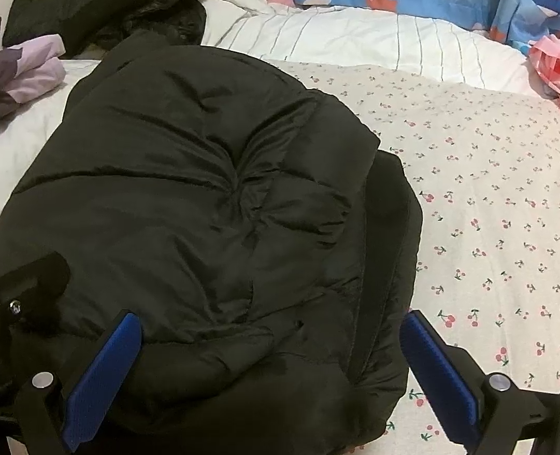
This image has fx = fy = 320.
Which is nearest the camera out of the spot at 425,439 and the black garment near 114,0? the spot at 425,439
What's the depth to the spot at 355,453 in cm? 20.0cm
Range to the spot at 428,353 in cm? 8.9cm
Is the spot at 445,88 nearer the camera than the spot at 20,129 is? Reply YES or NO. NO
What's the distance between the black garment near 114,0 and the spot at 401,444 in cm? 91.1cm
